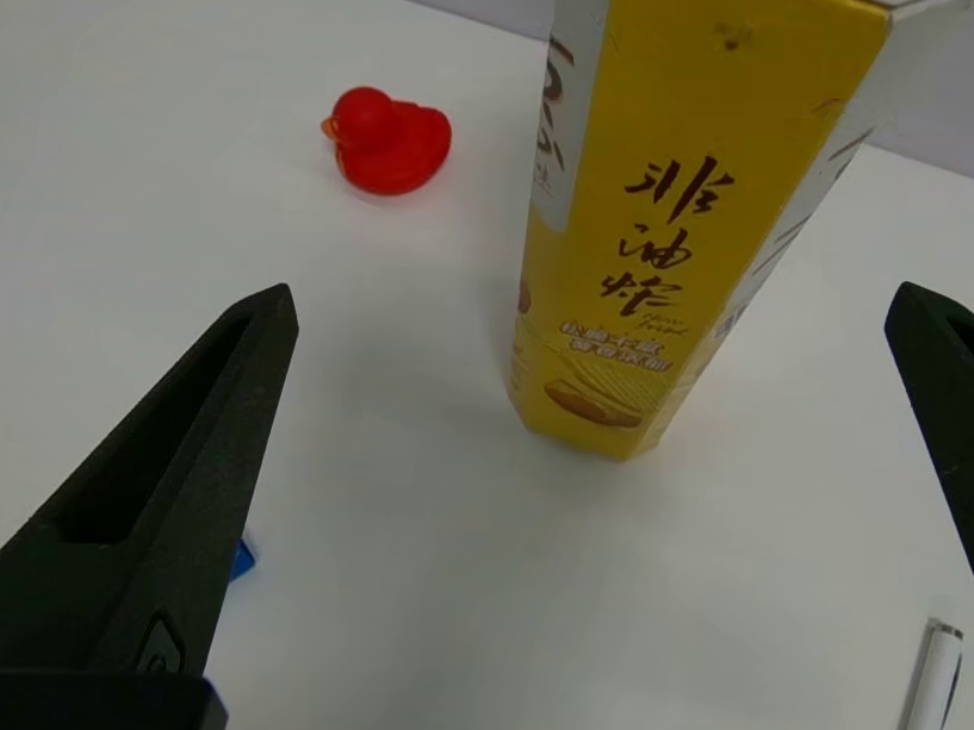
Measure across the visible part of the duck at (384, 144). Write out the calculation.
Real size: about 5.3 cm
Edges: (322, 122), (442, 165)
Apparent size = sqrt((442 - 322)^2 + (165 - 122)^2) = 127 px
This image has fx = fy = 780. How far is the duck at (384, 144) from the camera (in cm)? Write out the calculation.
Depth = focal length * real size / apparent size = 780 * 5.3 / 127 = 32.6 cm
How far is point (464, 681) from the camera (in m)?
0.256
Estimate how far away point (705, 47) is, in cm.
11.5
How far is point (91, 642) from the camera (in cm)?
6.3
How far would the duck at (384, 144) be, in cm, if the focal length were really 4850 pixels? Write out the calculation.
Depth = focal length * real size / apparent size = 4850 * 5.3 / 127 = 202.4 cm
